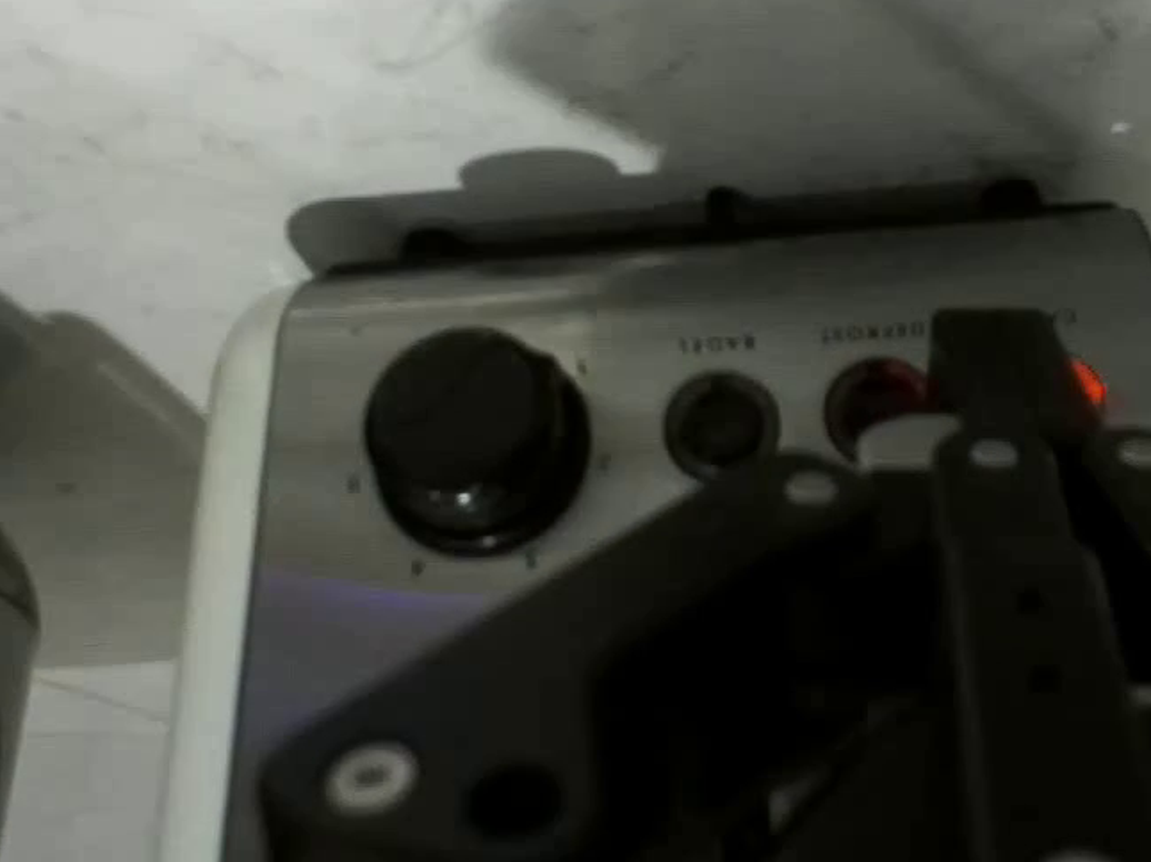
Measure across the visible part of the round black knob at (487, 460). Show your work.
Real size: about 3.1 cm
Edges: (431, 334), (523, 541)
Size in pixels = sqrt((523 - 431)^2 + (541 - 334)^2) = 227 px
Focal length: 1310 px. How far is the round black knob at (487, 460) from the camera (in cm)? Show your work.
Distance = focal length * real size / size in pixels = 1310 * 3.1 / 227 = 17.9 cm
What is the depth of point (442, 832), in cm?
8.3
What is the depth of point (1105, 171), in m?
0.23
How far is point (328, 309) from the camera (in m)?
0.20
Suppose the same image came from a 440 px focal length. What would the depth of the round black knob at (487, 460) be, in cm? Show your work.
Distance = focal length * real size / size in pixels = 440 * 3.1 / 227 = 6.0 cm
